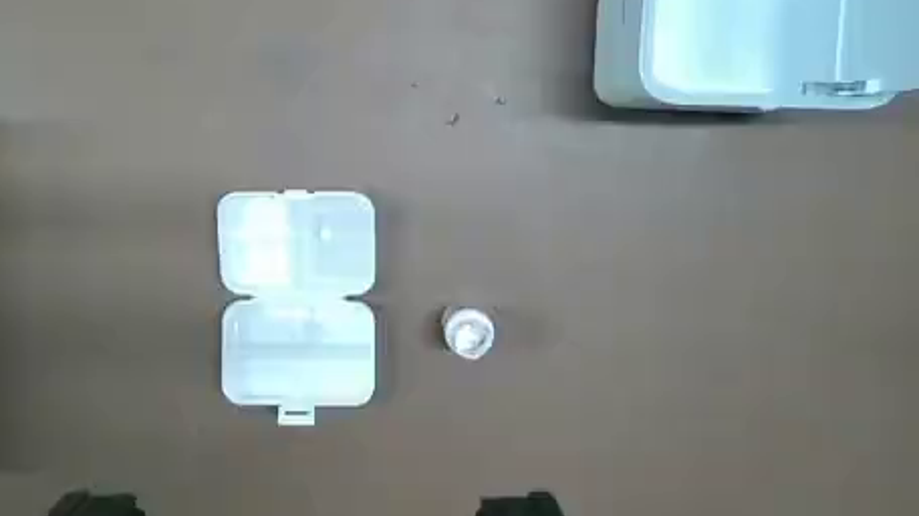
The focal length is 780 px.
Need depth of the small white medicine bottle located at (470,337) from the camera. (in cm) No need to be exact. Approximately 53 cm
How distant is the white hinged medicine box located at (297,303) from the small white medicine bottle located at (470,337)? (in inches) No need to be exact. Approximately 5 in
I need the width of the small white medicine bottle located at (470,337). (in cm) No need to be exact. Approximately 4 cm
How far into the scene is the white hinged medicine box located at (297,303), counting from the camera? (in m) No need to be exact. Approximately 0.56 m
